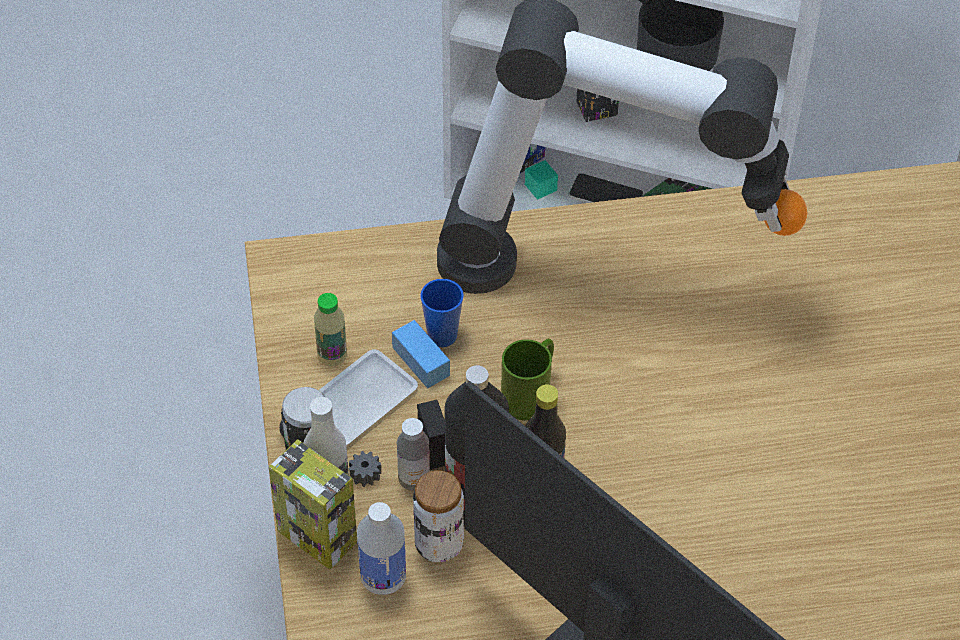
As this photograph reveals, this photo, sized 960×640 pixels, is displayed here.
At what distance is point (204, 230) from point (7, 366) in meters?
0.54

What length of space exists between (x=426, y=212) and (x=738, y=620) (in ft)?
7.34

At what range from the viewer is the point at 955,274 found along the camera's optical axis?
10.241ft

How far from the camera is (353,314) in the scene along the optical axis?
10.046 ft

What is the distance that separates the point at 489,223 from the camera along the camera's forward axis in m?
2.98

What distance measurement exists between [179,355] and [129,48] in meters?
0.94

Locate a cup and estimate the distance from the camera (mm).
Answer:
(442,310), 3025 mm

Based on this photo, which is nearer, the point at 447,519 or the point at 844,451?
the point at 447,519

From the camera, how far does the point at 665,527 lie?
2.83 m

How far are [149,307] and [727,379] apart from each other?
1636mm

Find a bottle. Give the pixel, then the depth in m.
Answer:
[381,550], 2.662 m

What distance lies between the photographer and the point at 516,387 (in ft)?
9.45

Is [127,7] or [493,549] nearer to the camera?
[493,549]

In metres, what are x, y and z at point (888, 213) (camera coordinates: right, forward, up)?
(0.668, 3.200, 0.174)

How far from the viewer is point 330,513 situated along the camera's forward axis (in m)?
2.68

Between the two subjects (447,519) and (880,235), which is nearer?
(447,519)

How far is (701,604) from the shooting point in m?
2.31

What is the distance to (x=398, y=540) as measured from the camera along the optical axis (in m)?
2.67

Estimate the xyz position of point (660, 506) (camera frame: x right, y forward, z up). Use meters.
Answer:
(0.263, 2.848, -0.271)
